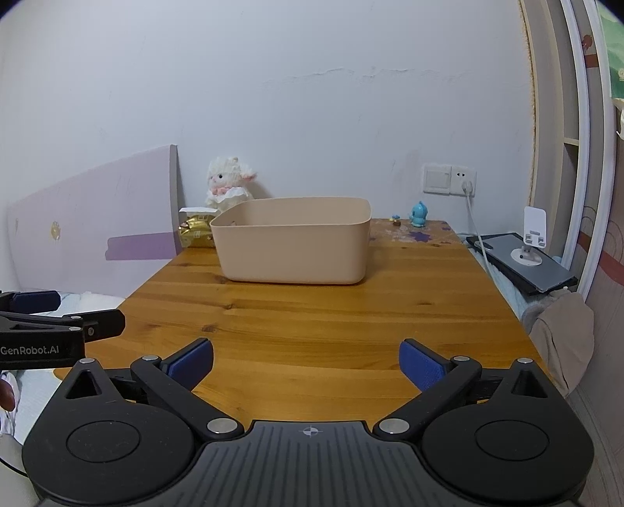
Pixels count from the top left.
After flipping this image so left swaps with right, is the blue figurine on the left or right?
Left
On which side should I place a label so it sits over the blue figurine, right or left?
Right
